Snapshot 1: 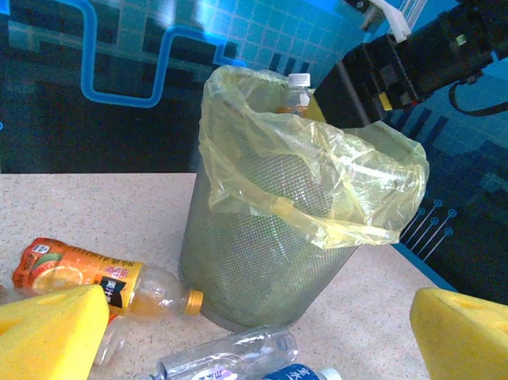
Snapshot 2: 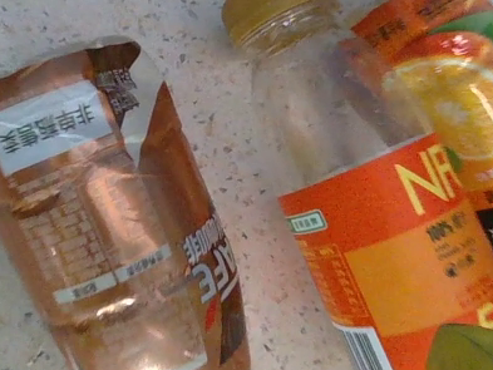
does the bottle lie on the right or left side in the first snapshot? left
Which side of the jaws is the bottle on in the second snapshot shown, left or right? right
